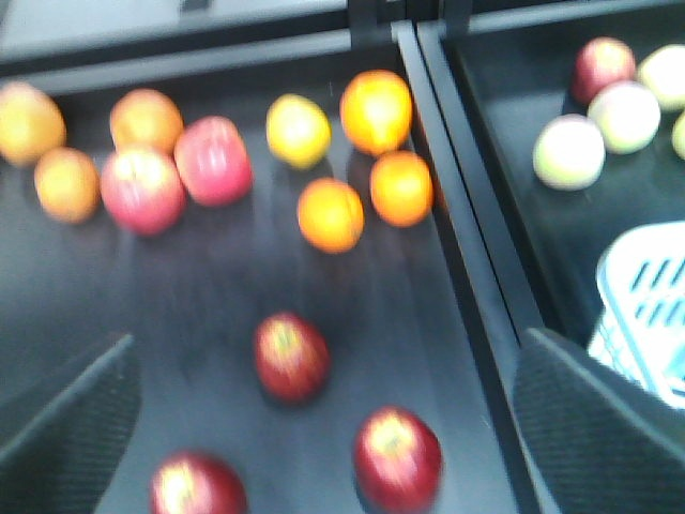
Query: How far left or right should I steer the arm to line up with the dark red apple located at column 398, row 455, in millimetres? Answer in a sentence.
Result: The left/right gap between the gripper fingers and the dark red apple located at column 398, row 455 measures 54 mm right.
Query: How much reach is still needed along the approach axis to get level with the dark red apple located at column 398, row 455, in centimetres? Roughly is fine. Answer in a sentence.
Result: The gripper's remaining advance to be level with the dark red apple located at column 398, row 455 is 21 cm.
